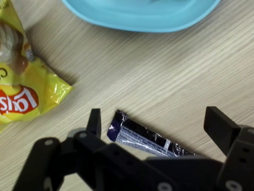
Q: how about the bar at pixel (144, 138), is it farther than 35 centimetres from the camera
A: No
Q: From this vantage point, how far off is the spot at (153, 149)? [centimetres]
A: 27.3
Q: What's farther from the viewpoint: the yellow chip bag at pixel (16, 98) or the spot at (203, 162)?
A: yellow chip bag at pixel (16, 98)
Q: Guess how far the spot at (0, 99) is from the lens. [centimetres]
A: 21.1
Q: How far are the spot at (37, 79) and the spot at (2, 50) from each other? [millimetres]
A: 56
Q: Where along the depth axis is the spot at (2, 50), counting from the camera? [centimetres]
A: 18.1
